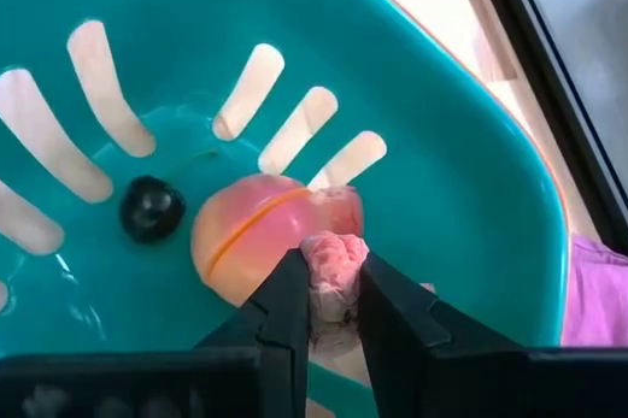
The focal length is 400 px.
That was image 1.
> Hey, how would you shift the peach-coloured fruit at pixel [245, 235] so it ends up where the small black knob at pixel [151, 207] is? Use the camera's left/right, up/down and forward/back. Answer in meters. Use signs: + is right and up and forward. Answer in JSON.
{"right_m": -0.039, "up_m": 0.008, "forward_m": 0.026}
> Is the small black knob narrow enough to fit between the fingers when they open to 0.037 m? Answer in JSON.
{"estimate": true}
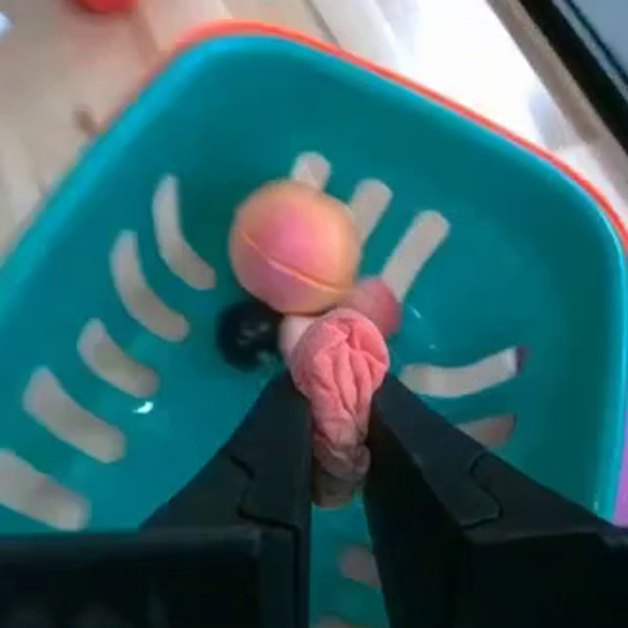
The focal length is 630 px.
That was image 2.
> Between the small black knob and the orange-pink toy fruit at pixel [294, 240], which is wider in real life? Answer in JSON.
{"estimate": "orange-pink toy fruit"}
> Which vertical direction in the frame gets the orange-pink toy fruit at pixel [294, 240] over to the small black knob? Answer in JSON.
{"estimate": "down"}
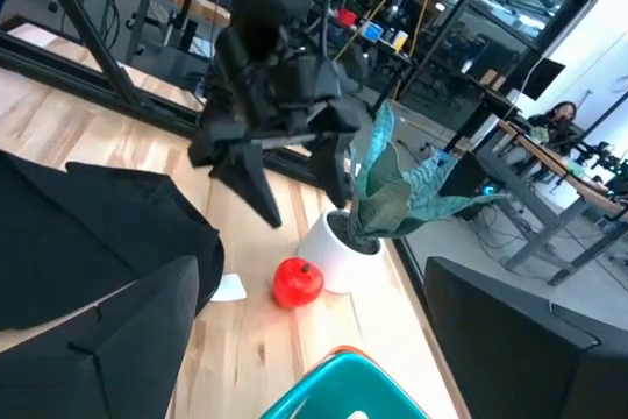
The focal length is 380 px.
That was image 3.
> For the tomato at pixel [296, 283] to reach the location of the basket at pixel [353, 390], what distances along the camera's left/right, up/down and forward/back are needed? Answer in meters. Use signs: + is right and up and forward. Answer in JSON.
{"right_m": 0.045, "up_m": -0.072, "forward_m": -0.098}
